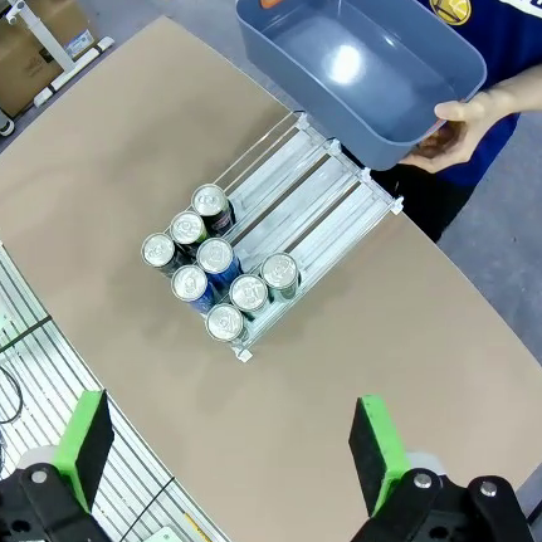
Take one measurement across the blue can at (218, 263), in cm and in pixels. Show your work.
Real size ≈ 4.6 cm
Edges: (206, 272), (233, 253)
Size in pixels = √((233 − 206)² + (272 − 253)²) = 33 px
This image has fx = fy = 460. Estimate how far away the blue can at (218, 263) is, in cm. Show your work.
Depth = focal length × real size / size in pixels = 460 × 4.6 / 33 = 64.1 cm
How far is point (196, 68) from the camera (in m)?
0.866
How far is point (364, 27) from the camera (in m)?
0.556
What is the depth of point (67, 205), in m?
0.855
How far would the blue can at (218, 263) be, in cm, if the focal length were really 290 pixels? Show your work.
Depth = focal length × real size / size in pixels = 290 × 4.6 / 33 = 40.4 cm
